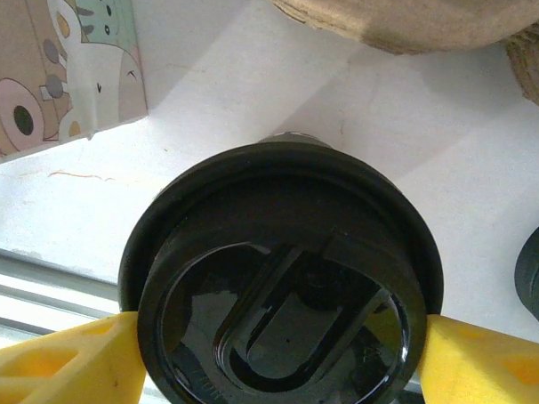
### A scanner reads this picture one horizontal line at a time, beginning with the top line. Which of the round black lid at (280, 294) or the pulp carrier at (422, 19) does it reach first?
The pulp carrier

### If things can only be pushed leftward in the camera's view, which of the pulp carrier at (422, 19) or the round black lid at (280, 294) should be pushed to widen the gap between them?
The round black lid

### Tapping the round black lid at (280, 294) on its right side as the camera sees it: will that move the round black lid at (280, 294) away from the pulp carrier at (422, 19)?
Yes

